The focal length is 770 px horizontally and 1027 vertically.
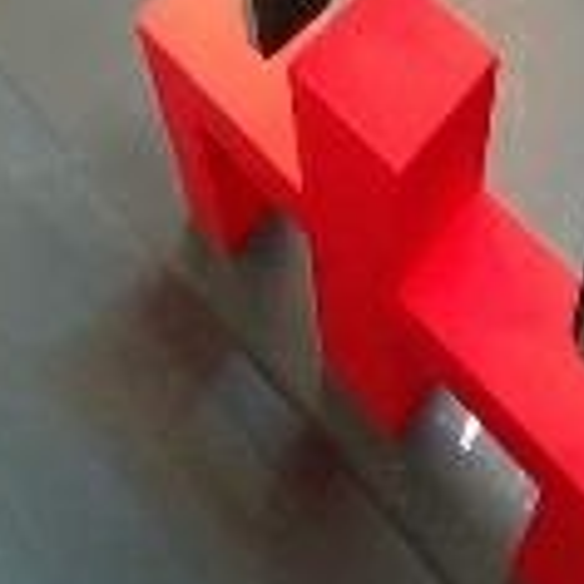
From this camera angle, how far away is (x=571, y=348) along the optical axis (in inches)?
6.32

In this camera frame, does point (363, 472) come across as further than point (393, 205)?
Yes

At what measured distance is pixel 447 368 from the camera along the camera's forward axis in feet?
0.558

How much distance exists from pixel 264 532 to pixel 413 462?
0.187 feet

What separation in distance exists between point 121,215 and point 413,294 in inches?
5.26

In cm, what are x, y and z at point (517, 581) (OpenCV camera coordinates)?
(6.3, 6.1, 20.9)

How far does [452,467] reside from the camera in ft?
0.735

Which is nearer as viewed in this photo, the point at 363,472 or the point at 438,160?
the point at 438,160

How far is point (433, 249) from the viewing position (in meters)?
0.173

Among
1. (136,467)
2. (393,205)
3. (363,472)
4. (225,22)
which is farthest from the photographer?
(363,472)

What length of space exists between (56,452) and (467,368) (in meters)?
0.090

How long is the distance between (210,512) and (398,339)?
0.054 m

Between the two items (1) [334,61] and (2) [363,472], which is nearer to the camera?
(1) [334,61]

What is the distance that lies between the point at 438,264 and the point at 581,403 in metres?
0.039

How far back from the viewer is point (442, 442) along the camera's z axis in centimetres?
22.7

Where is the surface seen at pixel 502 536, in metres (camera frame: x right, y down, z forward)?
(0.060, 0.053, 0.214)

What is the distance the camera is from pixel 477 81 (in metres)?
0.149

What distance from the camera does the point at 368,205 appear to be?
6.21 inches

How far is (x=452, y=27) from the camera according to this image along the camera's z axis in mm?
154

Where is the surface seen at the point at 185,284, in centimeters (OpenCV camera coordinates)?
(-3.3, -0.2, 25.5)

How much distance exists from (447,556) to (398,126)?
10.7 cm

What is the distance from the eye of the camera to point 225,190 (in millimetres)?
241

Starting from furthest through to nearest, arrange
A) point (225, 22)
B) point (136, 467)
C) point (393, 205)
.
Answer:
point (225, 22)
point (136, 467)
point (393, 205)
